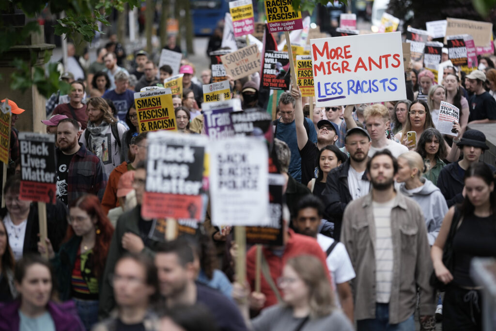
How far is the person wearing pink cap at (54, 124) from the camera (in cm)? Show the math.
Opposite edges: (46, 126), (68, 116)
True size ≈ 30.2 cm
Size in the image = √((68 − 46)² + (126 − 116)²) = 24 px
Focal length ≈ 1450 px
Distance = focal length × true size / size in the image = 1450 × 30.2 / 24 = 1824.6 cm
